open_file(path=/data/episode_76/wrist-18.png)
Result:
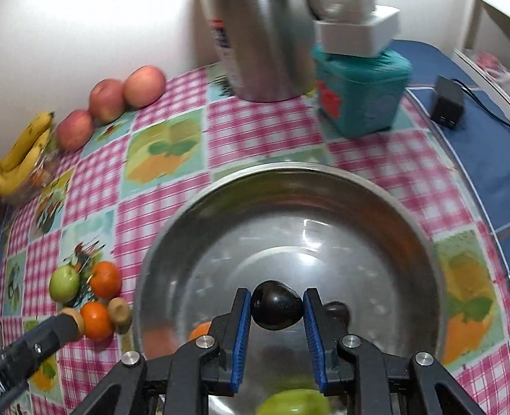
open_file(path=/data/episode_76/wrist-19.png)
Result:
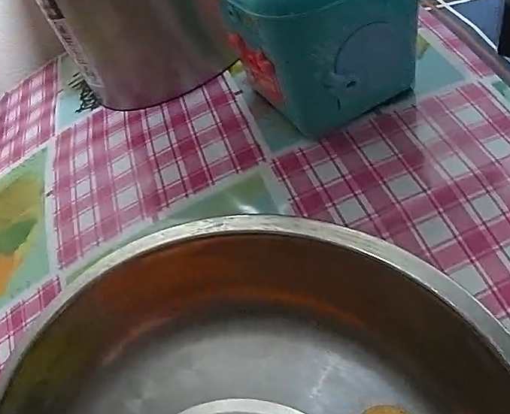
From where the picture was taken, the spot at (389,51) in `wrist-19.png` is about 0.20 m away.
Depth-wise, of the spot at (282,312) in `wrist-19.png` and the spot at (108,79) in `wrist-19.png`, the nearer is the spot at (282,312) in `wrist-19.png`.
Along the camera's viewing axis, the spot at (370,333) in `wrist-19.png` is 0.15 m out.
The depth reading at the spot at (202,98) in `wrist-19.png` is 0.28 m.
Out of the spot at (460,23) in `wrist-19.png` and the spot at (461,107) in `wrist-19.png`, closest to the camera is the spot at (461,107) in `wrist-19.png`.
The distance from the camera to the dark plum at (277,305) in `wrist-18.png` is 0.10 m.
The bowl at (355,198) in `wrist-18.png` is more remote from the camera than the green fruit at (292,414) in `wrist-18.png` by 0.07 m.
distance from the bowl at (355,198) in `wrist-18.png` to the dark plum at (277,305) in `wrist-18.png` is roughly 0.11 m
